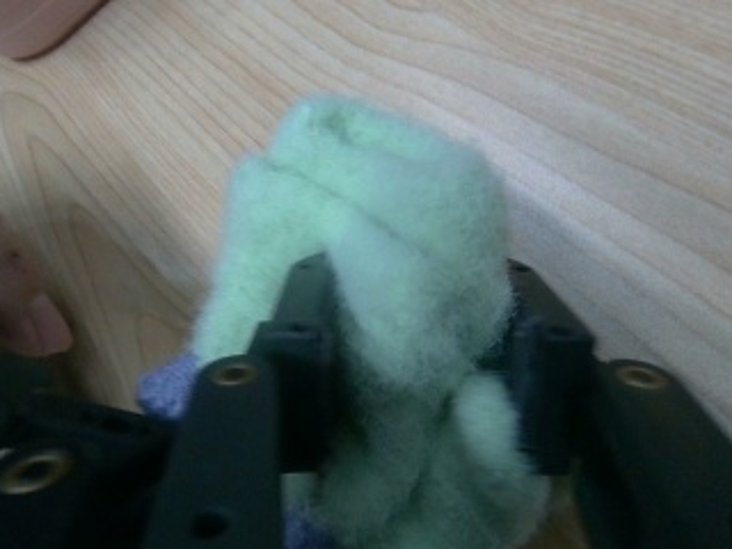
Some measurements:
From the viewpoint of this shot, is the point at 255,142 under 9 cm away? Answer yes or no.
No.
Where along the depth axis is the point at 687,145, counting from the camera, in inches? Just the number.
4.6
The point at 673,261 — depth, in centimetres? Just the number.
10.9
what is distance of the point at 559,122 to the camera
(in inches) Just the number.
5.1
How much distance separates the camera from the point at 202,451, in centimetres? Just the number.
5.5
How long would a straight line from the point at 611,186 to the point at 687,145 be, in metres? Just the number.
0.019
